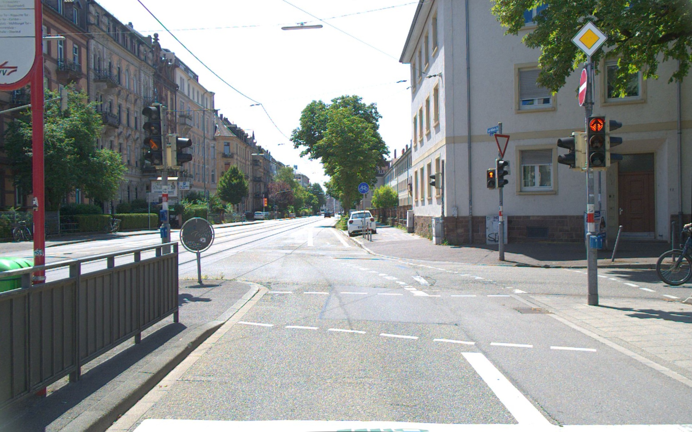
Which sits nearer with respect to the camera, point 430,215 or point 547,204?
point 547,204

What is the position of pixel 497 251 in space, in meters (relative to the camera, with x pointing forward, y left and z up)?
(20.44, -5.11, -1.31)

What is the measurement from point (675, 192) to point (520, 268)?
8348 mm

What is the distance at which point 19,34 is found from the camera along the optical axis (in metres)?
4.41

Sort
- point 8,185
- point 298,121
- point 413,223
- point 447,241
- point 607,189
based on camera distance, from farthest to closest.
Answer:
point 298,121, point 8,185, point 413,223, point 447,241, point 607,189

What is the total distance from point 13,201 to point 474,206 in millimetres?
31403

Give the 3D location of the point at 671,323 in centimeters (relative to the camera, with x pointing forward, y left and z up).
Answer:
(804, -443, -146)

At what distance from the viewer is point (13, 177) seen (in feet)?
127

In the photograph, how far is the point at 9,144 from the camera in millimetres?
37626

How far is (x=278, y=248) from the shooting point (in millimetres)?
23775

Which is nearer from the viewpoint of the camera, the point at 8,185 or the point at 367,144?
the point at 8,185

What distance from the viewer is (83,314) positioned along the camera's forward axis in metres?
4.84

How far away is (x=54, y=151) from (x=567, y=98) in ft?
93.6

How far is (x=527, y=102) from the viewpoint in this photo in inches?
1016

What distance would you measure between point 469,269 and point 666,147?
9945 mm

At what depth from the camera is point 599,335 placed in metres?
7.47

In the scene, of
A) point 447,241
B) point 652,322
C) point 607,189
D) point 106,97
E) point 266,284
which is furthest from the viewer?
point 106,97

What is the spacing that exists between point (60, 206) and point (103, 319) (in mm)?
36040

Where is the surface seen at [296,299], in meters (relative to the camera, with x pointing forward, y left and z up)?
(10.35, 0.98, -1.47)

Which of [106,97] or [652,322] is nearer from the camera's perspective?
[652,322]

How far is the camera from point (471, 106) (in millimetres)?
22988

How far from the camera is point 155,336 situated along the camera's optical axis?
658 centimetres

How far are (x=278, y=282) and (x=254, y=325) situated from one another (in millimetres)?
4501
